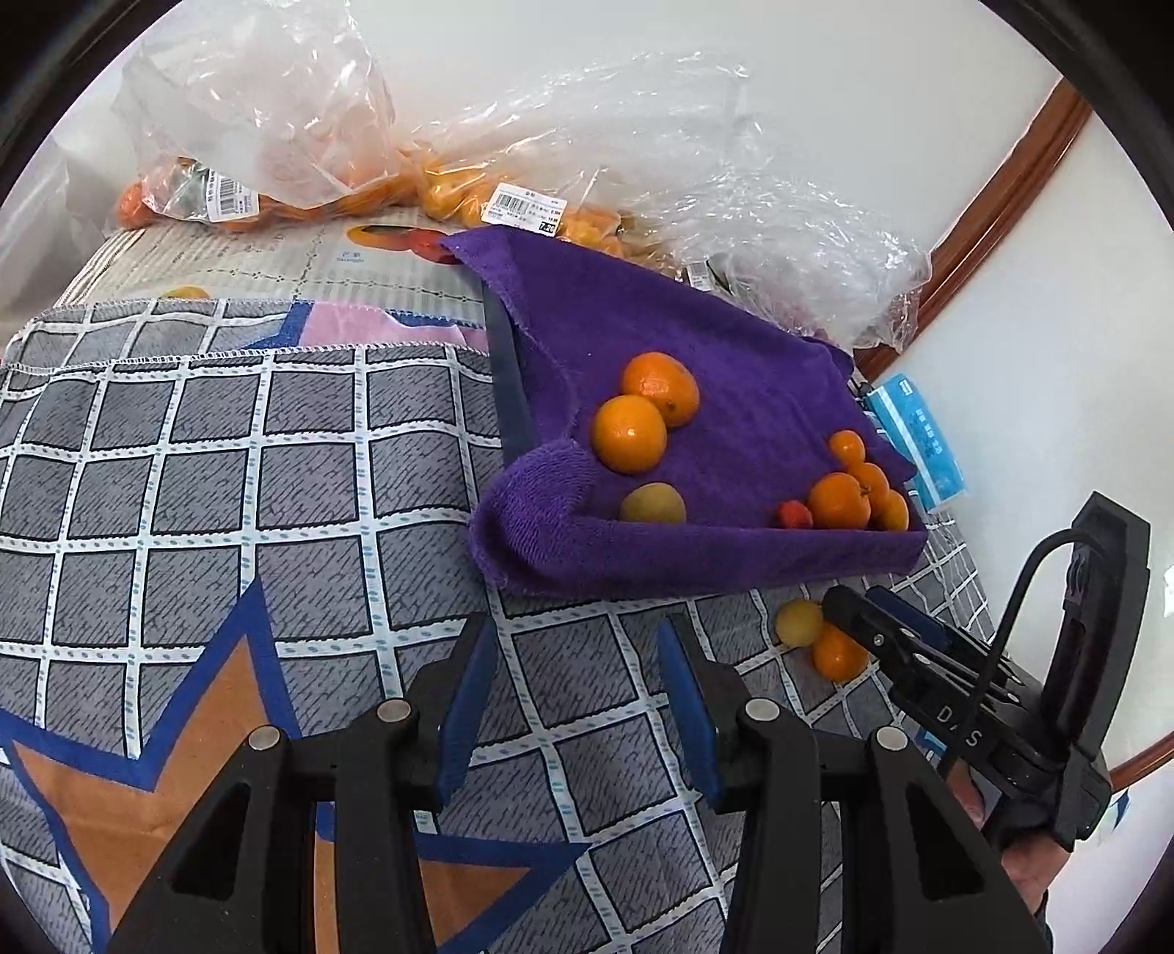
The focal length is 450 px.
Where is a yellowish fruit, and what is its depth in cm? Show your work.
Position in the image: (654, 501)
Opposite edges: (622, 501), (684, 503)
Size in the image = sqrt((684 - 622)**2 + (503 - 501)**2) = 62 px
True size ~ 2.4 cm
Distance from the camera = focal length * true size / size in the image = 450 * 2.4 / 62 = 17.4 cm
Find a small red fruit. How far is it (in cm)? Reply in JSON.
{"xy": [792, 514], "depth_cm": 21.6}
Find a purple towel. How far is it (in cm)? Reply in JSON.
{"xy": [548, 534], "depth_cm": 13.2}
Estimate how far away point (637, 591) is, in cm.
16.6
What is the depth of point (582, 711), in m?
0.138
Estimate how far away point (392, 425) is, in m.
0.160
